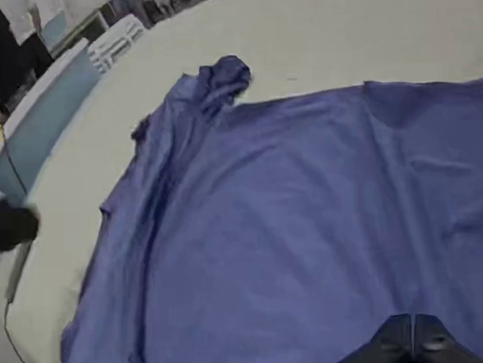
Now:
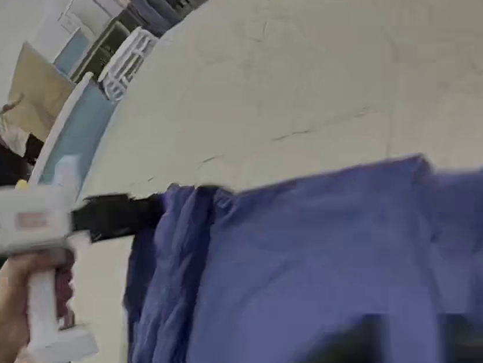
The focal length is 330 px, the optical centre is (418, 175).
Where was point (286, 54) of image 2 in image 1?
[280, 37]
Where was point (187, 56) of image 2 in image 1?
[185, 38]
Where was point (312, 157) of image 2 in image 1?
[295, 89]
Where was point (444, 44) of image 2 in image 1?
[393, 34]
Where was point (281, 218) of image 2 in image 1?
[267, 121]
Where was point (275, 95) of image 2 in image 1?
[269, 59]
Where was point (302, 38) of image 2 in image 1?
[293, 28]
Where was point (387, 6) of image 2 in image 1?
[360, 13]
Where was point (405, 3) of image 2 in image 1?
[372, 13]
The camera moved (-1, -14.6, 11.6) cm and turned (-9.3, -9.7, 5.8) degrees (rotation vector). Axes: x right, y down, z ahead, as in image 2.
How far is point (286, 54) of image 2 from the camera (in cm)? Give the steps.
Match in image 1: (280, 37)
Lens distortion: too large to triangulate
Depth ≈ 39.5 cm
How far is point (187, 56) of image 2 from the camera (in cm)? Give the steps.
Match in image 1: (185, 38)
Lens distortion: too large to triangulate
Depth ≈ 61.1 cm
